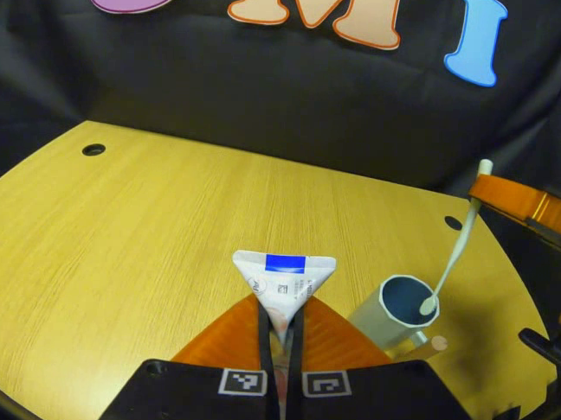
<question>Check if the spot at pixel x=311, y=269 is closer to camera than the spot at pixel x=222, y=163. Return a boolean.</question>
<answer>True</answer>
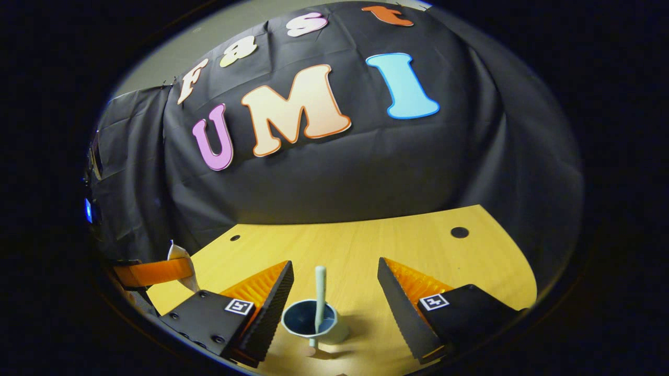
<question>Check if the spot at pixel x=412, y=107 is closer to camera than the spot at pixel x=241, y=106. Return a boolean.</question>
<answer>True</answer>
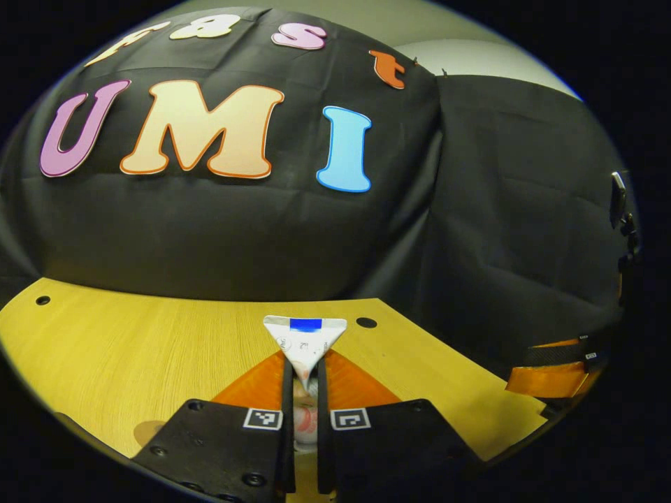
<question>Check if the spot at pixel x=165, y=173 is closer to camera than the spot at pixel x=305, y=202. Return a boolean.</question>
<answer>True</answer>
